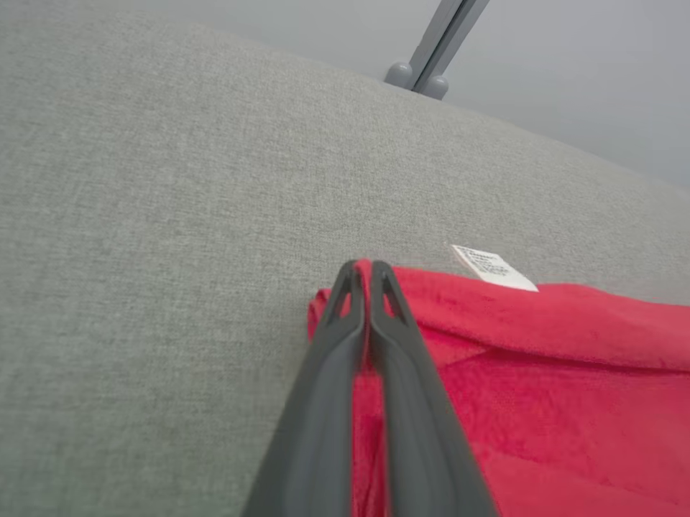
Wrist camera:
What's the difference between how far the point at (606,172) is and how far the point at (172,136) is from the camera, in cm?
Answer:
About 14.3 cm
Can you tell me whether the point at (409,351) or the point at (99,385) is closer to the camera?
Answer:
The point at (409,351)
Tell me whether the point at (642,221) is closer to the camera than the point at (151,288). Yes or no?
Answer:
No
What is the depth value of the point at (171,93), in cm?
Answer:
About 20.3 cm
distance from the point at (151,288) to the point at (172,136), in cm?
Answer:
About 8.7 cm
